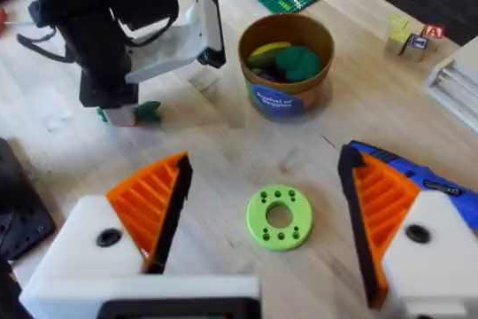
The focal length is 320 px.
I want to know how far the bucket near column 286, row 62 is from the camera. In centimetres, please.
Depth: 45.9 cm.

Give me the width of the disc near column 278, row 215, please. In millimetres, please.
It's about 86 mm across.

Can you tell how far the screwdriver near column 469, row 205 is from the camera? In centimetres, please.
About 40.6 cm.

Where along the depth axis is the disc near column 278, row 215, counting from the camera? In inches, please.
Its depth is about 17.6 in.

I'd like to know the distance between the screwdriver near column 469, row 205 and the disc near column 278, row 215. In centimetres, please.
That's roughly 24.2 cm.

